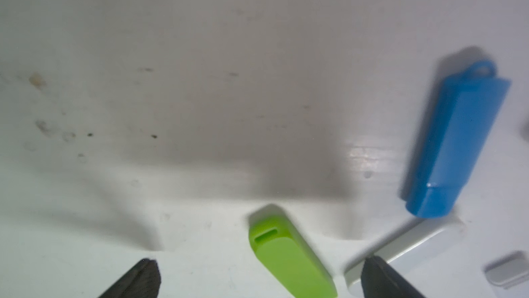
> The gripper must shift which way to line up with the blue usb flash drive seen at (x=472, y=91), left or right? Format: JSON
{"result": "right"}
